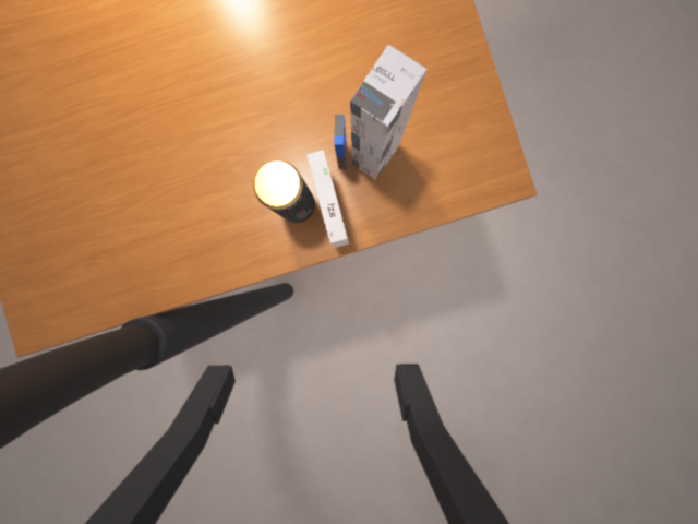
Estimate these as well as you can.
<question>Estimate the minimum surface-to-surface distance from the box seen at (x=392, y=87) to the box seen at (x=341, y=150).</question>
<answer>11 millimetres</answer>
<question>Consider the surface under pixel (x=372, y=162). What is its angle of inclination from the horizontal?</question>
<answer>90°</answer>
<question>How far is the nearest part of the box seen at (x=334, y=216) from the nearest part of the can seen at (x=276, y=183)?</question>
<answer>12 millimetres</answer>
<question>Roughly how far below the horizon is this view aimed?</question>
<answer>88°</answer>
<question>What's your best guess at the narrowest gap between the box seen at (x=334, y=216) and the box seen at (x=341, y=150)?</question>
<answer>16 millimetres</answer>
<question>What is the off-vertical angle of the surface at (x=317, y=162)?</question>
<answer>90°</answer>
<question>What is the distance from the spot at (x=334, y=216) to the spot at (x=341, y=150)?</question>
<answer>101 millimetres</answer>
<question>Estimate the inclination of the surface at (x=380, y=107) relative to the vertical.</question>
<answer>90°</answer>
